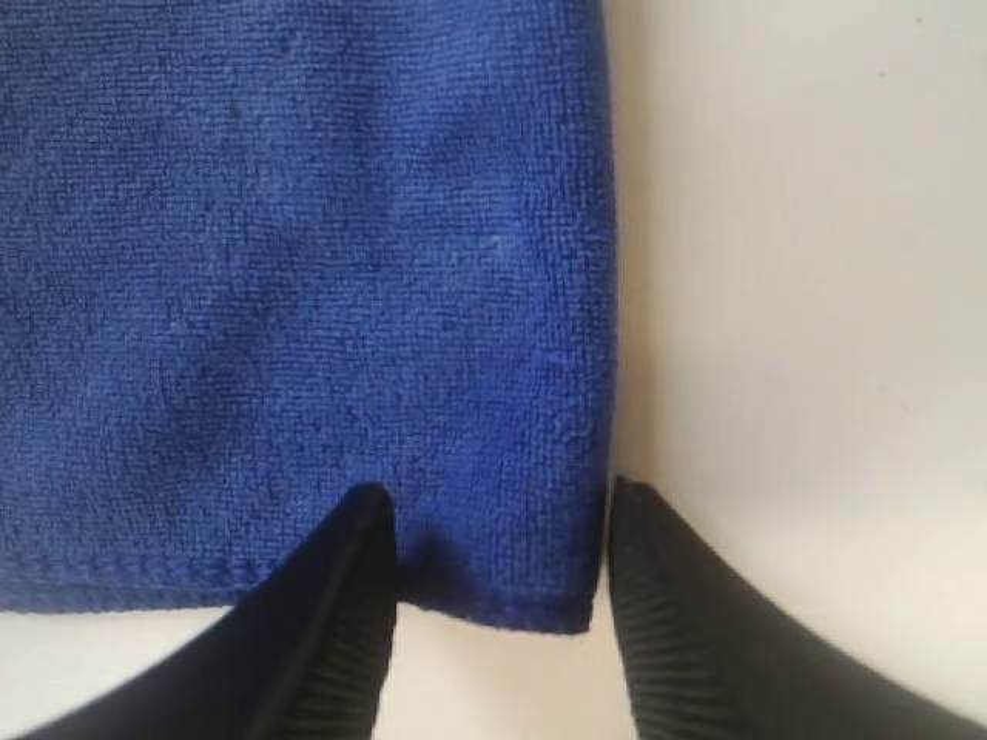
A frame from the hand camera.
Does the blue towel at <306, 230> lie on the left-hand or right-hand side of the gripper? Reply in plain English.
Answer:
Measured against the claw, the blue towel at <306, 230> lies left.
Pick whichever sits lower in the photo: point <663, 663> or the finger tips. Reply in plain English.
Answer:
In the photo, point <663, 663> appears lower than the finger tips.
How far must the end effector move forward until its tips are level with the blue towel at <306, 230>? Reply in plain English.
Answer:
Along the gripper's pointing direction, the blue towel at <306, 230> lies ahead of the fingertips by 2.5 cm.
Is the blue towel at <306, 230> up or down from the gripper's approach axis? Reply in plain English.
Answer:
In the tool frame, the vertical direction toward the blue towel at <306, 230> is up.
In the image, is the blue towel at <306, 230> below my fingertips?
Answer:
No.
